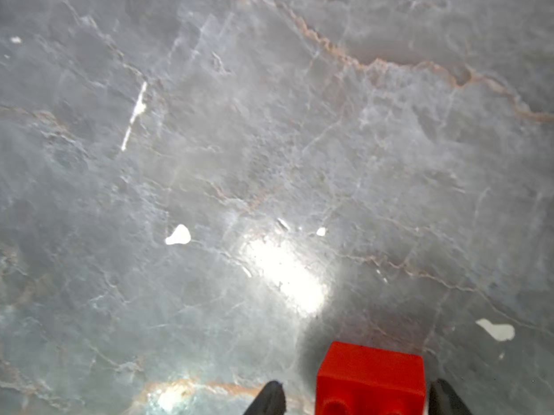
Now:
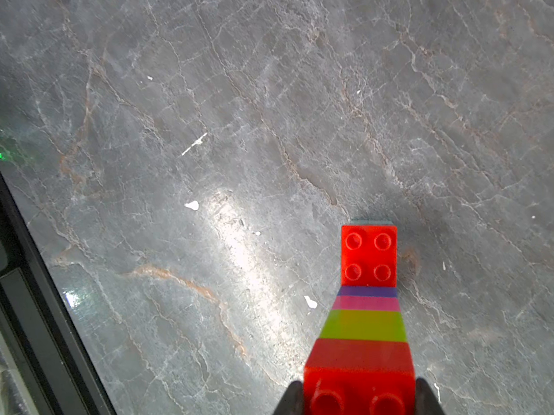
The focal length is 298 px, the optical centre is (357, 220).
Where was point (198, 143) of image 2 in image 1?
[140, 110]
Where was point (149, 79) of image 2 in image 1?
[16, 43]
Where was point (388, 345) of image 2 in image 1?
moved
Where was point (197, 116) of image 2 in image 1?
[117, 60]
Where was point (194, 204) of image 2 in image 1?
[181, 232]
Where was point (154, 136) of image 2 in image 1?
[65, 143]
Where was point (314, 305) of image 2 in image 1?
[508, 332]
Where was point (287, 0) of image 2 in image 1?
out of view
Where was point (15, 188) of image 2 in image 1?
out of view
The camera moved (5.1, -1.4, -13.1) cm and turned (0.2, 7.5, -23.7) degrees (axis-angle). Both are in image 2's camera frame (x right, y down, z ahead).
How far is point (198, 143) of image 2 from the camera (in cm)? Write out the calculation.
Match in image 1: (140, 110)
Lens distortion: small, but non-square pixels can throw off triangulation
Depth by eye: about 23.1 cm
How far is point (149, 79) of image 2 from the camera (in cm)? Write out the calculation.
Match in image 1: (16, 43)
Lens distortion: small, but non-square pixels can throw off triangulation
Depth by eye: about 23.1 cm
